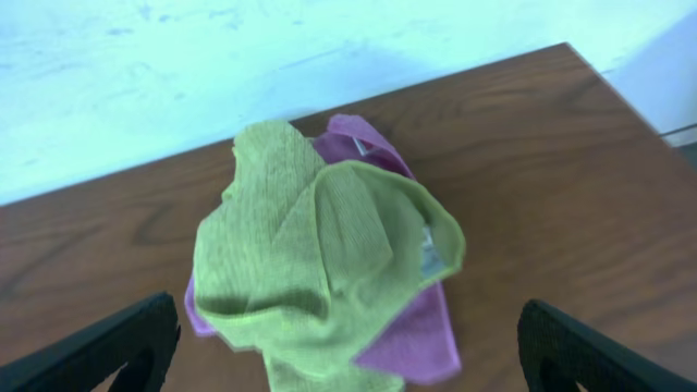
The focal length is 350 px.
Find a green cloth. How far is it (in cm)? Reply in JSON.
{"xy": [310, 272], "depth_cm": 23.9}
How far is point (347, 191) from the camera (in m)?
0.27
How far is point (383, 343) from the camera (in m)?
0.26
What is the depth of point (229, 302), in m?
0.26
